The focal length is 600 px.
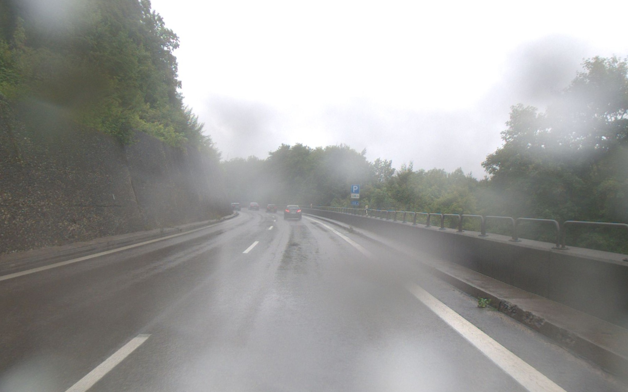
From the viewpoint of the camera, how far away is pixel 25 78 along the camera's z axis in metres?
25.8

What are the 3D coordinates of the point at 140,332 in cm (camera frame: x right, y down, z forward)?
(-203, 153, 706)

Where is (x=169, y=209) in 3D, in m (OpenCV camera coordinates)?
(-8.37, 0.74, 34.95)

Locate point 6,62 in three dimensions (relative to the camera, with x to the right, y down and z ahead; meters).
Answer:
(-13.32, -5.50, 26.26)

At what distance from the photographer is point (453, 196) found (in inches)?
2979

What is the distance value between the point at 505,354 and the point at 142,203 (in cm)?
2513

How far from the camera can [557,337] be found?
6760 mm

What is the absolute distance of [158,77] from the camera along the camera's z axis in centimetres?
7062

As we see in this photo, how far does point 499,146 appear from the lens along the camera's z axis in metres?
35.4

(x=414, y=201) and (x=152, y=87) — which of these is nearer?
(x=414, y=201)

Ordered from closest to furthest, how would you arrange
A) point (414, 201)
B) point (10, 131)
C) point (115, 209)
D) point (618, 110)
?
point (10, 131), point (115, 209), point (618, 110), point (414, 201)

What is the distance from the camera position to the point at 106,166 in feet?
82.1

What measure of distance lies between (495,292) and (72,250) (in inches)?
489

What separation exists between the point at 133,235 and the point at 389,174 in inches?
2178

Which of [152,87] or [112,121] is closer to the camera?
[112,121]

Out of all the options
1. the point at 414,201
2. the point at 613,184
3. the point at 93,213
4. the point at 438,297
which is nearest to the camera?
the point at 438,297

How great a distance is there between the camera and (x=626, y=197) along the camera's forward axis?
27.6m

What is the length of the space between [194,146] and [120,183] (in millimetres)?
29437

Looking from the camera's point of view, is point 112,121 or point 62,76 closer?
point 112,121

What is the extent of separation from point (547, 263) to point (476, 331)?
93.5 inches

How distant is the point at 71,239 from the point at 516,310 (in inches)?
595

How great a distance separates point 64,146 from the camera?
2061 centimetres

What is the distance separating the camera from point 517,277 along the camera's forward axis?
993cm
